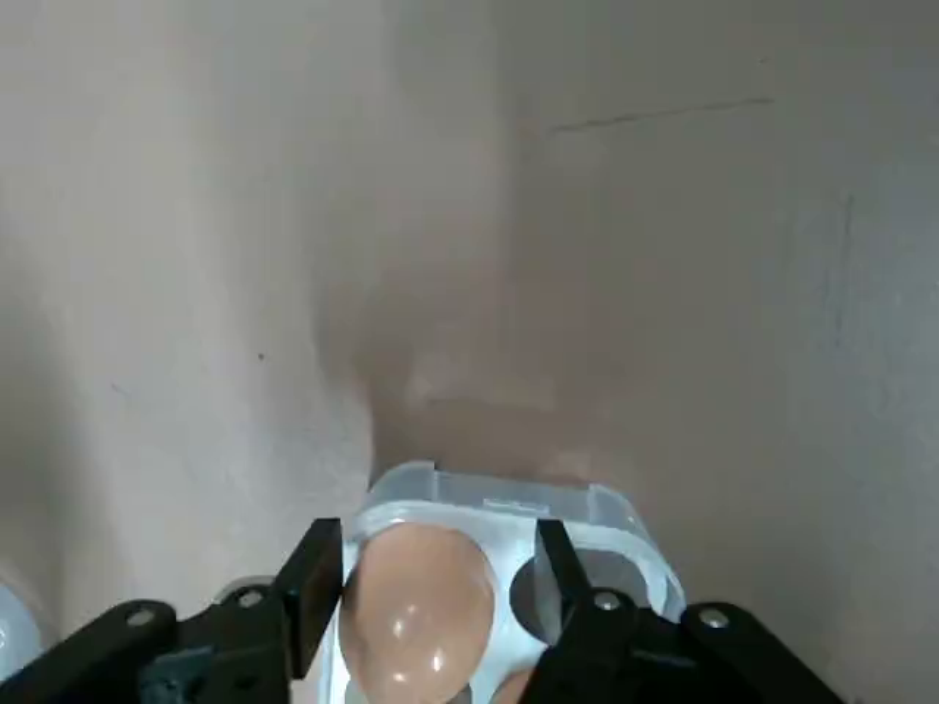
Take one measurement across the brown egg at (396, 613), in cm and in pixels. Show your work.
Actual span ≈ 3.8 cm
Endpoints: (341, 613), (493, 613)
Span in the image = 493 − 341 = 152 px
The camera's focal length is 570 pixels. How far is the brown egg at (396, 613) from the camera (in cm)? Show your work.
Depth = focal length × actual span ÷ span in the image = 570 × 3.8 ÷ 152 = 14.2 cm
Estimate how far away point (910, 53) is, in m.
0.157
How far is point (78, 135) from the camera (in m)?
0.171
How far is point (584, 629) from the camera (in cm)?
9.5
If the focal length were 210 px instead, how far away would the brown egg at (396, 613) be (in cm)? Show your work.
Depth = focal length × actual span ÷ span in the image = 210 × 3.8 ÷ 152 = 5.2 cm
